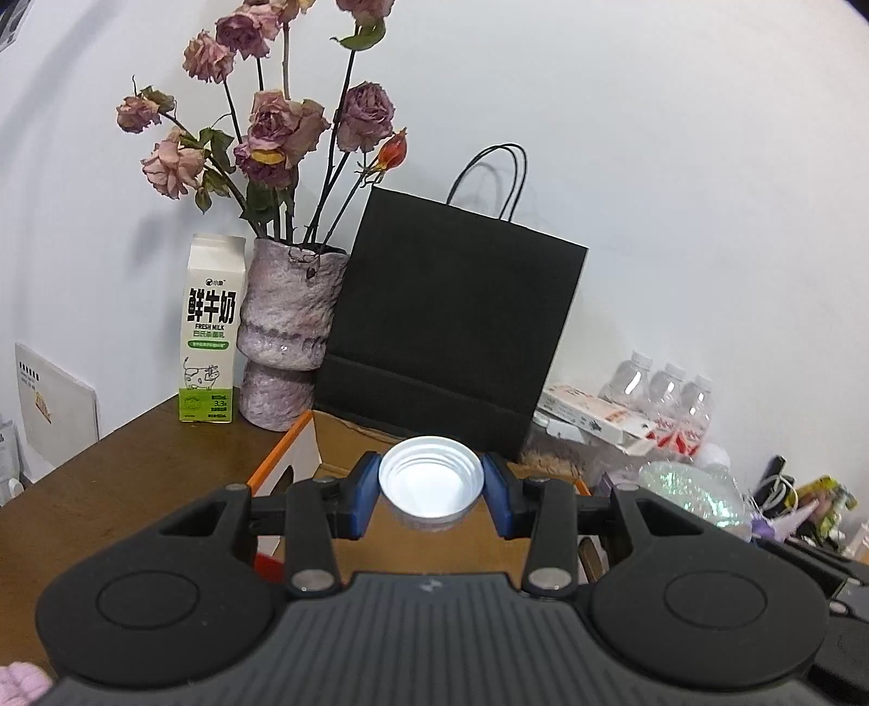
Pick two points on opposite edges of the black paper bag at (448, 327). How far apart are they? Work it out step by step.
Actual size ≈ 24.9 cm
Edge pixels: (340, 295), (553, 359)
Apparent size = √((553 − 340)² + (359 − 295)²) = 222 px
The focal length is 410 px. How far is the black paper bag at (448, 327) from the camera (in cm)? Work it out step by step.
Depth = focal length × actual size / apparent size = 410 × 24.9 / 222 = 46.0 cm
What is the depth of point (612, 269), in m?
0.52
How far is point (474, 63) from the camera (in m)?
0.46
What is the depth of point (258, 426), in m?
0.49
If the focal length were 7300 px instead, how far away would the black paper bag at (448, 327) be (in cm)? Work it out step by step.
Depth = focal length × actual size / apparent size = 7300 × 24.9 / 222 = 818.8 cm
